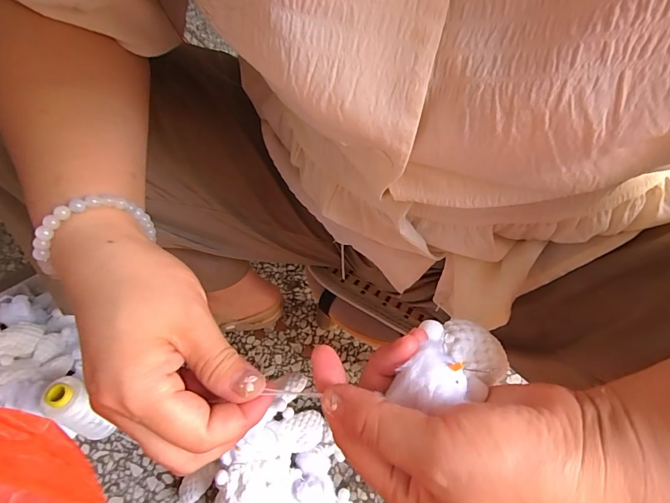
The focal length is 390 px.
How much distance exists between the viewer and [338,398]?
16.3cm

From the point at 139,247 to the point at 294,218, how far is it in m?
0.191

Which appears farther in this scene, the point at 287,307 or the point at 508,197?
the point at 287,307

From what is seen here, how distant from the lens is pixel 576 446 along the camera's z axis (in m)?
0.133

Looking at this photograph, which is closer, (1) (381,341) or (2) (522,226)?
(2) (522,226)

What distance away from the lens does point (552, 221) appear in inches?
8.95

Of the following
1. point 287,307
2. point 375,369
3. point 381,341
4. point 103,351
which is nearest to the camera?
point 103,351

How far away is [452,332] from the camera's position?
0.700 ft

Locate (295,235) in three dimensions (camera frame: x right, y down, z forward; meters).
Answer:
(-0.038, -0.015, 0.369)

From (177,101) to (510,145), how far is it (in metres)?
0.264

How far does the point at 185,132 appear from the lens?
31.3 cm

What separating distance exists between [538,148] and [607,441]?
10.7cm

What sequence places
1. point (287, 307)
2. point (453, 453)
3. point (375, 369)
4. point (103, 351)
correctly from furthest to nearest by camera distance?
point (287, 307) → point (375, 369) → point (103, 351) → point (453, 453)

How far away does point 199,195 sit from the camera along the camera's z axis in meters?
0.331

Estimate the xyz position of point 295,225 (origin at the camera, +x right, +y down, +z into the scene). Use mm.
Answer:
(-37, -25, 363)

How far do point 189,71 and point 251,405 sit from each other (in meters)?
0.275

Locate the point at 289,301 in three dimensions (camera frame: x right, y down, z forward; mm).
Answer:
(-75, 82, 629)

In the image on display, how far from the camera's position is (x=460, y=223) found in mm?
242

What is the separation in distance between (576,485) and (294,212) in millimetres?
281

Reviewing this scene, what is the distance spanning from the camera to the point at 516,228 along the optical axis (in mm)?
237

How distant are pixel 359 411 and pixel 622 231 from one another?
0.208m

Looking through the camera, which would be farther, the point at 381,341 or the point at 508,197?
the point at 381,341

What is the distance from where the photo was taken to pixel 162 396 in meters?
0.158
